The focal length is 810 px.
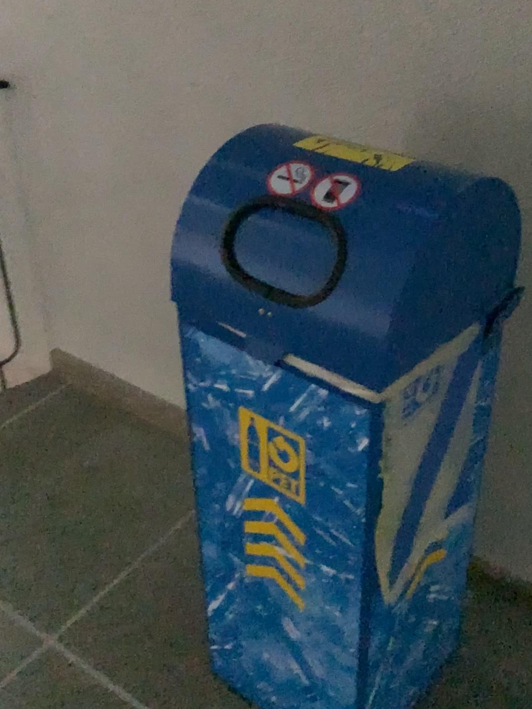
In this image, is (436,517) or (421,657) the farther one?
(421,657)

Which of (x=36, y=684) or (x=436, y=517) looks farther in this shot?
(x=36, y=684)

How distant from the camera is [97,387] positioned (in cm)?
250

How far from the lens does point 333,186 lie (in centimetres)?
106

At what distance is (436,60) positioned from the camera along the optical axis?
4.43ft

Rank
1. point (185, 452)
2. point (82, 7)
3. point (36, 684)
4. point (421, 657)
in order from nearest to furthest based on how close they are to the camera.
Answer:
point (421, 657), point (36, 684), point (82, 7), point (185, 452)

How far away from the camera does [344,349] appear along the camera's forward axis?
1.02 metres

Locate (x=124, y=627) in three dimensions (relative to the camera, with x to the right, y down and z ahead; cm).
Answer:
(-30, 59, 180)

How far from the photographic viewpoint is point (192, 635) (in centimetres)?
179

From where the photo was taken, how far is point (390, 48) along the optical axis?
139cm

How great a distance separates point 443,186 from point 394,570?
0.63 meters

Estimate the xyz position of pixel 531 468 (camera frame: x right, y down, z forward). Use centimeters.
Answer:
(54, 23, 164)

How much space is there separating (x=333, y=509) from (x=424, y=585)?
382 millimetres

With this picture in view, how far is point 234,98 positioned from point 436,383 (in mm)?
829

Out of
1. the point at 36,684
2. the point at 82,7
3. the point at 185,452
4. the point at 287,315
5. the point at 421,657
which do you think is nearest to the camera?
the point at 287,315

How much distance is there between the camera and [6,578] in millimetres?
1914

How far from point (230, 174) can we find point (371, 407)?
1.25 ft

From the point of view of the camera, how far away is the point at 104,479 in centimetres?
219

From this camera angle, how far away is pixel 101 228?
216 centimetres

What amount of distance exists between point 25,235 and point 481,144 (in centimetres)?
154

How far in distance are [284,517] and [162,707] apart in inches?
24.1

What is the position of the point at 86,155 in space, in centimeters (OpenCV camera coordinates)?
(-46, -51, 206)

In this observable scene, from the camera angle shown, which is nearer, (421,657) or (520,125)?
(520,125)
